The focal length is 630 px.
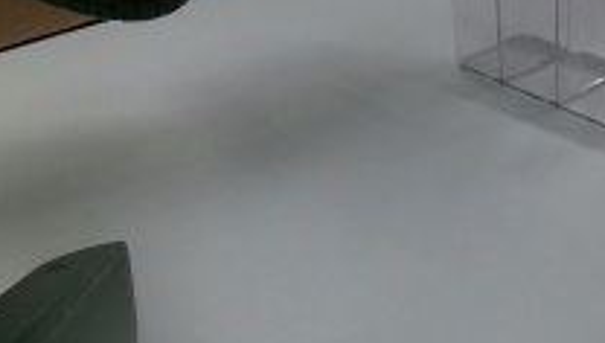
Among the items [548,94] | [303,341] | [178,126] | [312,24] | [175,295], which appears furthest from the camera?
[312,24]

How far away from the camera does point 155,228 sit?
294 millimetres

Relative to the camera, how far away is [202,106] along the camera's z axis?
0.401m

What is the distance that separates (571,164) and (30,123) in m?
0.339

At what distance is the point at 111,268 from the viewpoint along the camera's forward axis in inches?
3.30

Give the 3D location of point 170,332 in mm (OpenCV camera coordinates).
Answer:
(-47, 59, 231)

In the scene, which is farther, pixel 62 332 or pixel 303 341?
pixel 303 341

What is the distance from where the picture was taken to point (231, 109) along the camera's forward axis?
0.386 meters

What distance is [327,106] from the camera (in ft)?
1.194

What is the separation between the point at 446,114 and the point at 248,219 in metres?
0.118

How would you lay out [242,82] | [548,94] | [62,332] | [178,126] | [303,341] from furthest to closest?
[242,82] > [178,126] > [548,94] > [303,341] > [62,332]

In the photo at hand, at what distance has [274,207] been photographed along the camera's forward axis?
286 mm

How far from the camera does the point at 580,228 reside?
8.94 inches

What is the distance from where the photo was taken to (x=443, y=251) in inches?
9.20

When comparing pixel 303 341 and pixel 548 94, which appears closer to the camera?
pixel 303 341

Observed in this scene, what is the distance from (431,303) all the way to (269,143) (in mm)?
154

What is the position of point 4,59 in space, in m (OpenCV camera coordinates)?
(-0.250, -0.093, 0.574)

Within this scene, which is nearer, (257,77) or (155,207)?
(155,207)

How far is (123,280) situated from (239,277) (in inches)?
6.44

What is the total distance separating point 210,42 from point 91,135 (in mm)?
140

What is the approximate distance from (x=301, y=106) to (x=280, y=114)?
13mm

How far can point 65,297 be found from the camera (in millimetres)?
76

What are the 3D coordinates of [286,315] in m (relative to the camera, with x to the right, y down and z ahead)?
(-0.005, 0.052, 0.224)
